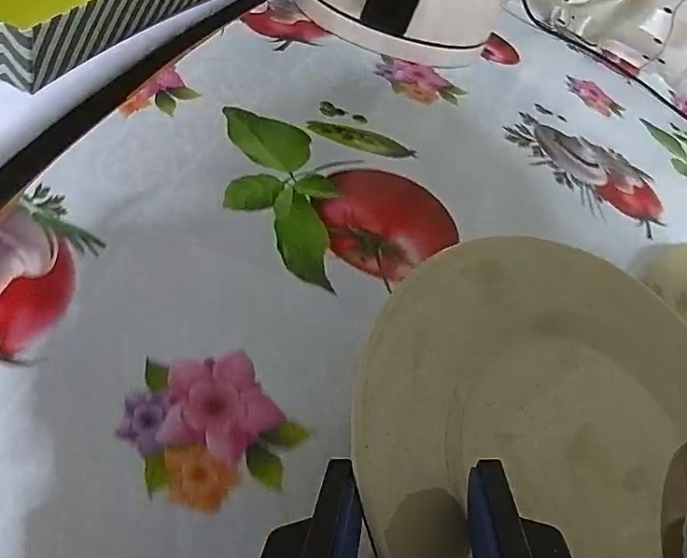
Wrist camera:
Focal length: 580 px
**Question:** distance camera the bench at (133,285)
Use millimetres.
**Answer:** Close to 195 mm.

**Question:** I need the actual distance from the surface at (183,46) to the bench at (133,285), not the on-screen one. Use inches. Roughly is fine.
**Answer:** 8 in or so.

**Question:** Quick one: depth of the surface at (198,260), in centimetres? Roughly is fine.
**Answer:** Roughly 21 cm from the viewpoint.

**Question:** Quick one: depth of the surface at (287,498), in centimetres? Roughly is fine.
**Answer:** About 16 cm from the camera.

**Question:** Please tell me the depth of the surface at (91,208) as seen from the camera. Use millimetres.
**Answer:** Its depth is about 210 mm.

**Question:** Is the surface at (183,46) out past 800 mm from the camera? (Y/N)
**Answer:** N

